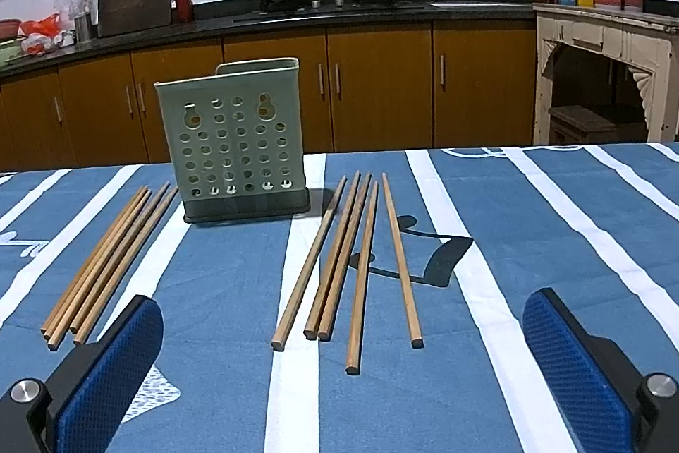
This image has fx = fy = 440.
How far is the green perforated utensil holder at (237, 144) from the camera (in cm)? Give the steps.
Actual size ≈ 12.8 cm
Edges: (168, 146), (302, 135)
Size in the image = √((302 - 168)² + (146 - 135)²) = 134 px
Distance = focal length × actual size / size in the image = 440 × 12.8 / 134 = 42.0 cm
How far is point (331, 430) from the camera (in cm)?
20.0
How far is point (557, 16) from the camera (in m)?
1.242
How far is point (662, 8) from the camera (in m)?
1.531
